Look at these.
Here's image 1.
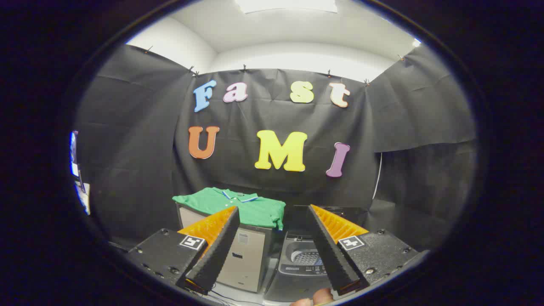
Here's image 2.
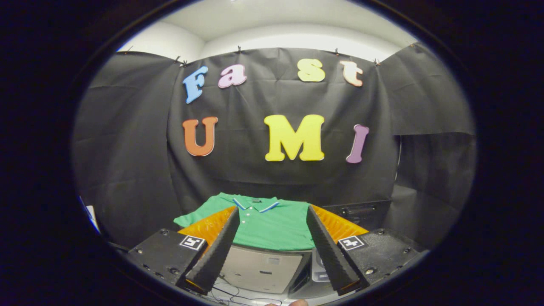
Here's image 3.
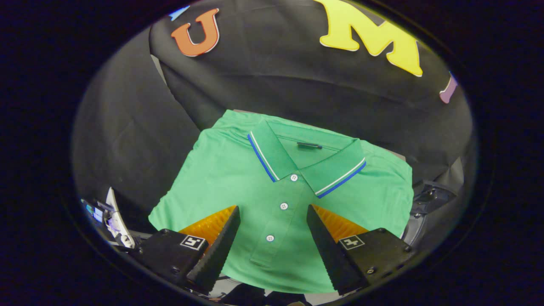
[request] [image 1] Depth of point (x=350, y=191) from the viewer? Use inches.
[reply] 34.5in
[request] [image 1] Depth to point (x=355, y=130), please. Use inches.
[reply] 35.4in
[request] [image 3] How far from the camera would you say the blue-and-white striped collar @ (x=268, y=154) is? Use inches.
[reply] 6.5in
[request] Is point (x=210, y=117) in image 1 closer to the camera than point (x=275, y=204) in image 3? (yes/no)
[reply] no
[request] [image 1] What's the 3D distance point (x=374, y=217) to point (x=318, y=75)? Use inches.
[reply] 54.8in
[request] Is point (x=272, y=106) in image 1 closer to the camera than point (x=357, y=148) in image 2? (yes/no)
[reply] no
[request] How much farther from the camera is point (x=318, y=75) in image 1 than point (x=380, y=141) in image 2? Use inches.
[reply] 9.3in
